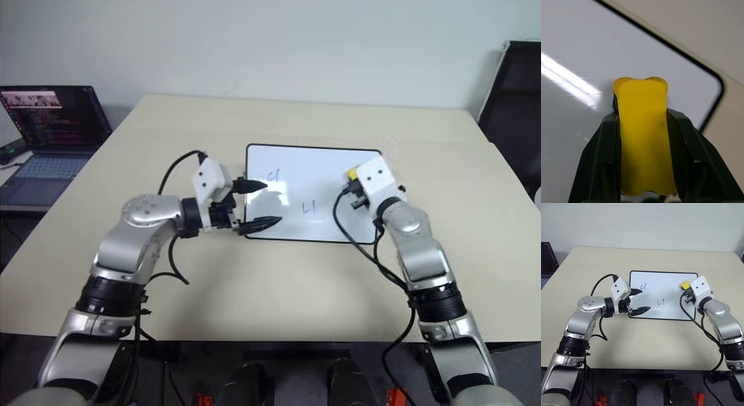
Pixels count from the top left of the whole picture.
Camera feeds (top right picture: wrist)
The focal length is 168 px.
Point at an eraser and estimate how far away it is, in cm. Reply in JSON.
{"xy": [644, 137], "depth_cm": 8.9}
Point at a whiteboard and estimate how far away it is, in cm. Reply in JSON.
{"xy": [556, 55], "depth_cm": 12.7}
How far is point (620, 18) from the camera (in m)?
0.135
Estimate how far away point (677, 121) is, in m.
0.080
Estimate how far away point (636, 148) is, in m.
0.087
